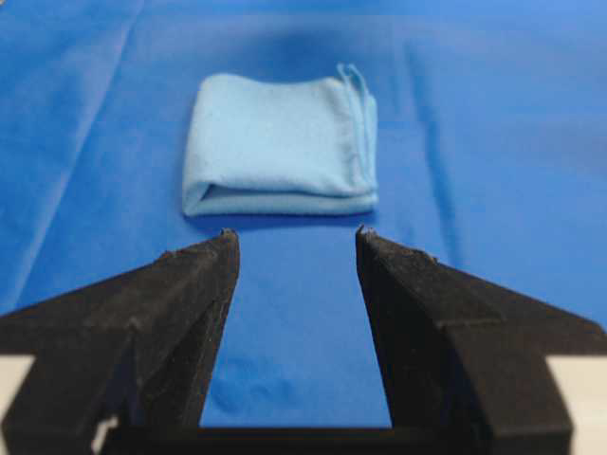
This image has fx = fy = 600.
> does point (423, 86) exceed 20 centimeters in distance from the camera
Yep
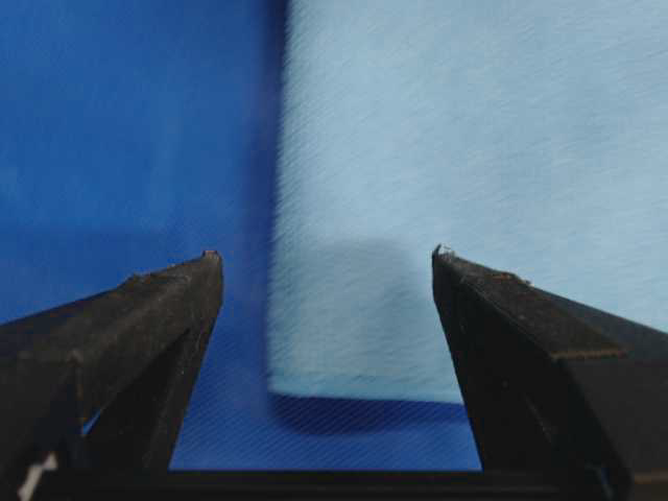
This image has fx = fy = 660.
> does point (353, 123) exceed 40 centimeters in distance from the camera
Nope
